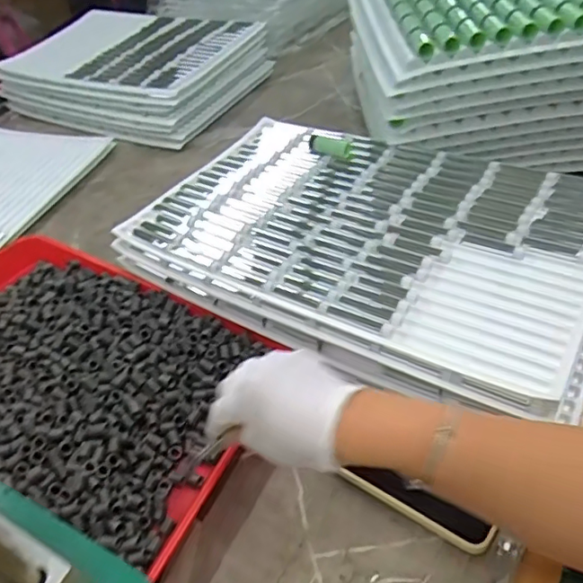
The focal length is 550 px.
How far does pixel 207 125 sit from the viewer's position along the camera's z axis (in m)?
1.013

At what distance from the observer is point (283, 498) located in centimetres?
49.4

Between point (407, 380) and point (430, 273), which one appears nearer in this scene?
point (407, 380)

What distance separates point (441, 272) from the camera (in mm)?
553

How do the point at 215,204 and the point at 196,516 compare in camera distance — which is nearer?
the point at 196,516

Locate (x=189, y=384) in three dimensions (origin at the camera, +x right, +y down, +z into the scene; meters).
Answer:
(-0.103, 0.095, 0.560)

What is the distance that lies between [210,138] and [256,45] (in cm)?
28.0

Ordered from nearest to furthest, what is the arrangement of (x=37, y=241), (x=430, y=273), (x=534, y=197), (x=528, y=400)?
1. (x=528, y=400)
2. (x=430, y=273)
3. (x=534, y=197)
4. (x=37, y=241)

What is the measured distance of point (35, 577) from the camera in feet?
0.616

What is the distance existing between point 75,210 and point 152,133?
0.741 ft

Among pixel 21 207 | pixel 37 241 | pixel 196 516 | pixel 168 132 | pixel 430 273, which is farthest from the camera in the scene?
pixel 168 132

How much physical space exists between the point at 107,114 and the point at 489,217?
76.4 cm

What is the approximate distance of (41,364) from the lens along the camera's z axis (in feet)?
1.865

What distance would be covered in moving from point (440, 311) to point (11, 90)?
1.067 m

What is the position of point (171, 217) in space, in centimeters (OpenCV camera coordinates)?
(-14.4, -8.8, 65.9)

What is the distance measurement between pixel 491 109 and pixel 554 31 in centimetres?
10.4

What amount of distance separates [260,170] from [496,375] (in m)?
0.411

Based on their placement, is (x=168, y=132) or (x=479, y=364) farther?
(x=168, y=132)

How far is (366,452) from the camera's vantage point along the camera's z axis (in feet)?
1.212

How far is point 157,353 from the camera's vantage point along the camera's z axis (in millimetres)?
566

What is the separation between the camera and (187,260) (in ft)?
1.969

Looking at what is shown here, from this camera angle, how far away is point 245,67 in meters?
1.096

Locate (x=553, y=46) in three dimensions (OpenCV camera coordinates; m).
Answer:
(0.304, -0.284, 0.644)
